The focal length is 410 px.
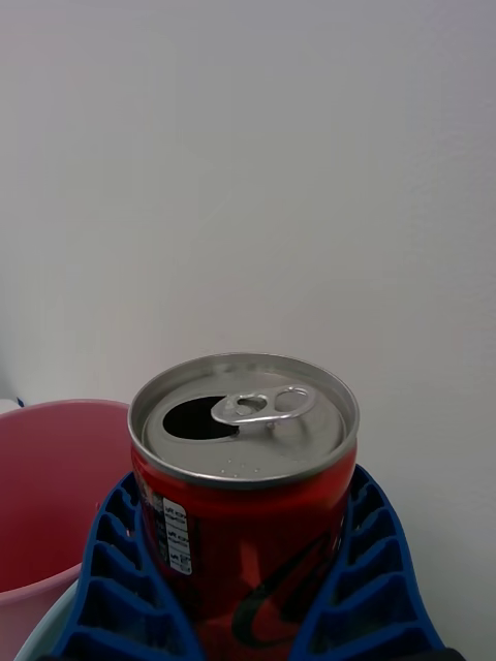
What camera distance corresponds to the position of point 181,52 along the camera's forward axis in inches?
10.96

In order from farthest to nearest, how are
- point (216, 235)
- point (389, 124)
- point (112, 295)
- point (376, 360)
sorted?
1. point (112, 295)
2. point (216, 235)
3. point (376, 360)
4. point (389, 124)

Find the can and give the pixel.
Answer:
[245,506]

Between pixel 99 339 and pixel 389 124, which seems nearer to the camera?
pixel 389 124

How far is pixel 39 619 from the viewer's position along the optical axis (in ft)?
0.60

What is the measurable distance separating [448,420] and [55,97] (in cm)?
44.1

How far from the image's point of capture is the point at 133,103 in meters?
0.32

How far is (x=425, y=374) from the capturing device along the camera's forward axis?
0.24 metres

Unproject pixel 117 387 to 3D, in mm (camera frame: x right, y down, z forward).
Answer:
(-150, 64, 482)

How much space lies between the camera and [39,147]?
1.424 feet

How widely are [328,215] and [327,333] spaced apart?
76 mm

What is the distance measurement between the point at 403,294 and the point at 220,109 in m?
0.17

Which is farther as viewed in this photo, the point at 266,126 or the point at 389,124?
the point at 266,126

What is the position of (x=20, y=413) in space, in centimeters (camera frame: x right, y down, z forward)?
(-17.2, 6.2, 30.9)

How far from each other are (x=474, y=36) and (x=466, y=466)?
22.0cm

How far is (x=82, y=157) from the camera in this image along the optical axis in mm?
391

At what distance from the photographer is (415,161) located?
0.21 m

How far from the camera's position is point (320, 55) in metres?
0.22
